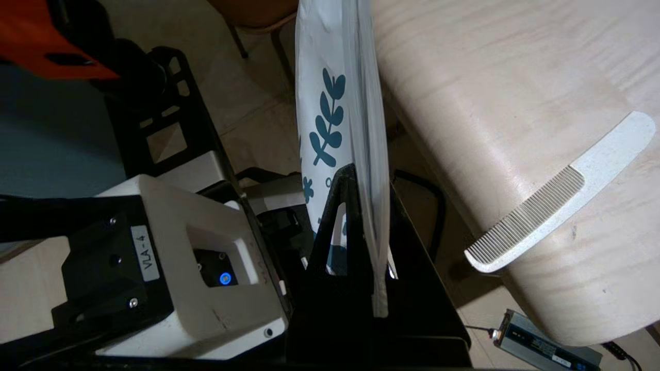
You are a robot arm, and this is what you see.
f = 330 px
Operator: Tell me the distance between the camera and the comb located at (562, 192).
Robot: 0.239 m
Operator: Farther one, the spot at pixel (156, 155) or the spot at pixel (571, 311)?
Robot: The spot at pixel (156, 155)
Operator: Tell me the distance from the viewpoint to the spot at pixel (115, 164).
Robot: 1.093 m
Operator: From the camera, how far is the spot at pixel (274, 312)?
Robot: 0.419 m
